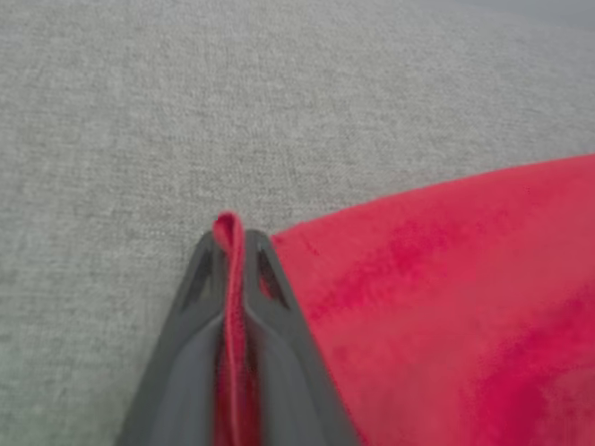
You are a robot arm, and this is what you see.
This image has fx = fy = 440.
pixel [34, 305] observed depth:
8.2 centimeters
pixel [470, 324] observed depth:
10.4 centimeters
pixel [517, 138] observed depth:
16.4 centimeters
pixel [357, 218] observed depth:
11.7 centimeters
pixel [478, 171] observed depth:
14.5 centimeters
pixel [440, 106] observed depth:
16.5 centimeters
